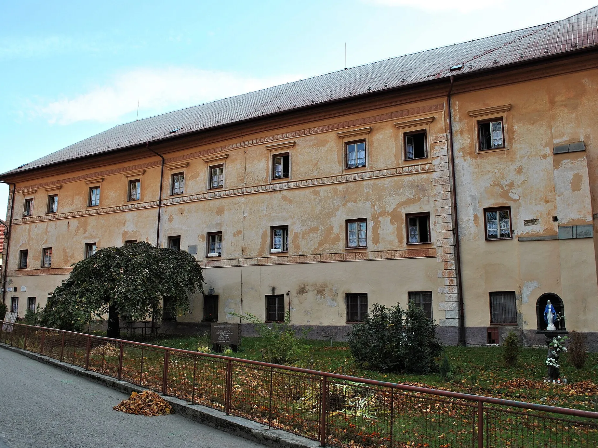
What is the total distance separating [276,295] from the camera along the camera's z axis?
21728mm

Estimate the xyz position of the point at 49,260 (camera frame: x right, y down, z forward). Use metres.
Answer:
(-15.85, 2.30, 30.65)

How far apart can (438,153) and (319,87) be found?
8295 millimetres

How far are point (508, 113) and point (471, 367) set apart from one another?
1008 centimetres

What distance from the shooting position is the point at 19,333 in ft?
54.8

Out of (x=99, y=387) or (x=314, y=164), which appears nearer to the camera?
(x=99, y=387)

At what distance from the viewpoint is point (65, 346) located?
13.6 m

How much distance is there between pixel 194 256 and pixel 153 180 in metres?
5.53

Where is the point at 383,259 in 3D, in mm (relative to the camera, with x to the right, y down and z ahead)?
(3389, 1413, 19494)

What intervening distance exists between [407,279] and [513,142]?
6.50m

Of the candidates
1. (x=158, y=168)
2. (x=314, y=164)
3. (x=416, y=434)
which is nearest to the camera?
(x=416, y=434)

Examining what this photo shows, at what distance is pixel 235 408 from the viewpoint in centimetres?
817

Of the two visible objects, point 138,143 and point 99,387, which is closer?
point 99,387

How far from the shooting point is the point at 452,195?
18699 mm

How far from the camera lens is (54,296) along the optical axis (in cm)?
2001

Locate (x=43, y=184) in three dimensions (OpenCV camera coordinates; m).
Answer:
(-17.02, -2.64, 32.04)

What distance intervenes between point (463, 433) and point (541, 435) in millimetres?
857

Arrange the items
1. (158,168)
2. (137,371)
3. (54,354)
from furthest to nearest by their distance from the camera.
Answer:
(158,168) > (54,354) > (137,371)

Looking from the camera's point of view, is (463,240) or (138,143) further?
(138,143)

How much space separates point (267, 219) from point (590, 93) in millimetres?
13646

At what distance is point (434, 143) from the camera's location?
760 inches

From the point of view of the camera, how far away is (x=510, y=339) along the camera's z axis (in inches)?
521

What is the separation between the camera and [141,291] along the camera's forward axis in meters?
20.2
